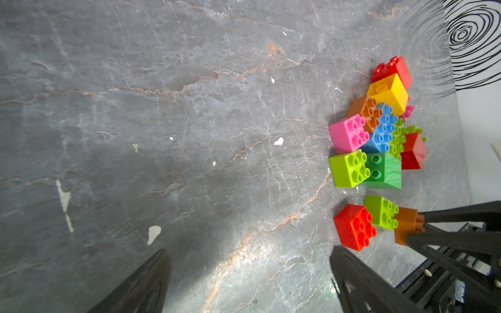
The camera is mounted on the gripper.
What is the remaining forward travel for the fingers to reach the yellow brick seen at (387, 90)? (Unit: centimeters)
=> 17.6 centimeters.
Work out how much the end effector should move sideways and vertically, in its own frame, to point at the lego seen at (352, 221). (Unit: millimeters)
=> Right 103 millimeters, then down 44 millimeters.
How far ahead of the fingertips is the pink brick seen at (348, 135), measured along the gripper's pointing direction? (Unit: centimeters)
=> 11.2 centimeters.
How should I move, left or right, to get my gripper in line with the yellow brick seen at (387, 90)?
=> Right.
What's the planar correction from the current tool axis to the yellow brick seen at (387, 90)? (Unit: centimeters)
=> Right 17.8 centimeters, then up 5.7 centimeters.
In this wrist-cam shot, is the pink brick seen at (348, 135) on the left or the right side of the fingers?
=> Right.
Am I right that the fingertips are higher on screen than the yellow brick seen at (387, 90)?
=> No.
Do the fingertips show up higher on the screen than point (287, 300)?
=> Yes.
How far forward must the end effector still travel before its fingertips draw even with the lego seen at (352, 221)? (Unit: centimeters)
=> 6.7 centimeters.
